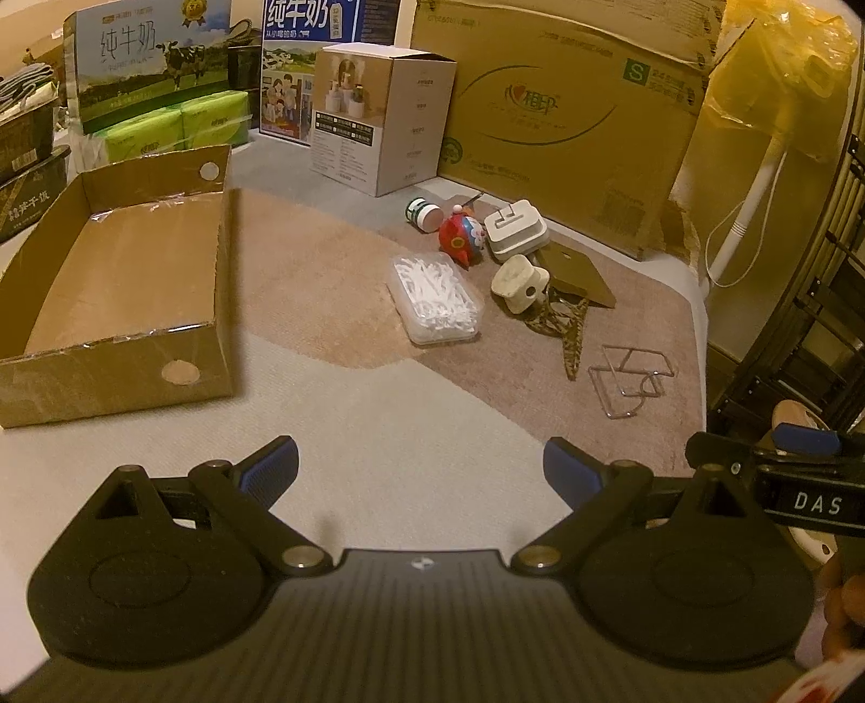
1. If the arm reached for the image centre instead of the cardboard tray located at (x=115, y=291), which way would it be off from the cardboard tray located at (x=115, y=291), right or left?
right
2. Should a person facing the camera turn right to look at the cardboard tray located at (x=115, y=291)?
yes
